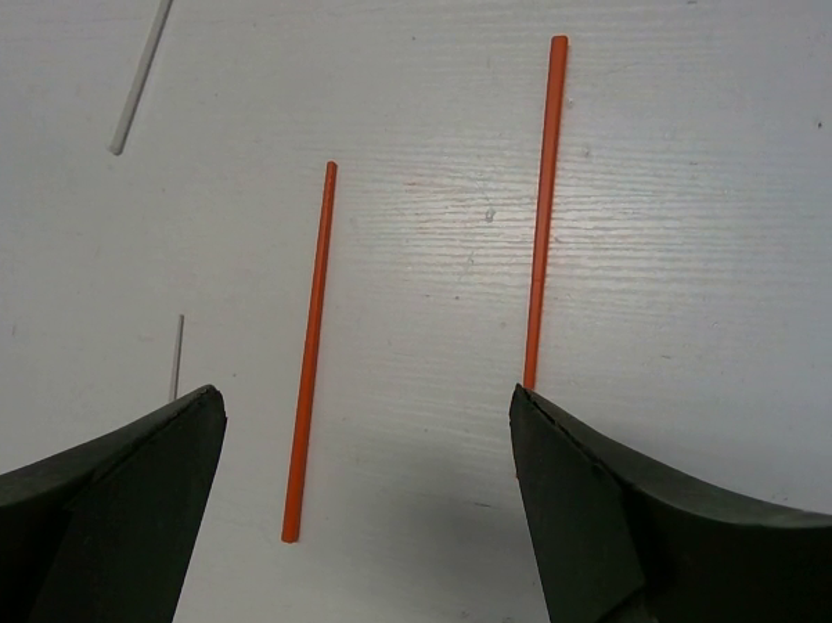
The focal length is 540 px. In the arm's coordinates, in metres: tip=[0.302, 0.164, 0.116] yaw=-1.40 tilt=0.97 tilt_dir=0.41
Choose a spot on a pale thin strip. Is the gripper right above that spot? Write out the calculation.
Pale thin strip: pixel (132, 103)
Where the gripper would land: (451, 385)
Error right in the picture ≈ -0.181 m
Error up in the picture ≈ 0.156 m
Picture right, in the arm's axes = (cos(yaw), sin(yaw)) = (cos(-1.40), sin(-1.40)) = (0.170, -0.985)
Picture up, in the arm's axes = (-sin(yaw), cos(yaw)) = (0.985, 0.170)
Move = error right · picture right + error up · picture up = -0.181 · (0.170, -0.985) + 0.156 · (0.985, 0.170) = (0.123, 0.205) m
Goal = tip + move = (0.302, 0.164) + (0.123, 0.205) = (0.425, 0.369) m
Length of the move = √(0.123² + 0.205²) = 0.239 m
Lined up (within 0.02 m)? 0.239 ≥ 0.02, so no
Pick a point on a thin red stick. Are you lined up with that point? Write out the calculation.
Thin red stick: pixel (320, 276)
Where the gripper would land: (451, 385)
Error right in the picture ≈ -0.064 m
Error up in the picture ≈ 0.052 m
Picture right, in the arm's axes = (cos(yaw), sin(yaw)) = (cos(-1.40), sin(-1.40)) = (0.170, -0.985)
Picture up, in the arm's axes = (-sin(yaw), cos(yaw)) = (0.985, 0.170)
Move = error right · picture right + error up · picture up = -0.064 · (0.170, -0.985) + 0.052 · (0.985, 0.170) = (0.040, 0.072) m
Goal = tip + move = (0.302, 0.164) + (0.040, 0.072) = (0.342, 0.236) m
Length of the move = √(0.040² + 0.072²) = 0.082 m
Lined up (within 0.02 m)? 0.082 ≥ 0.02, so no
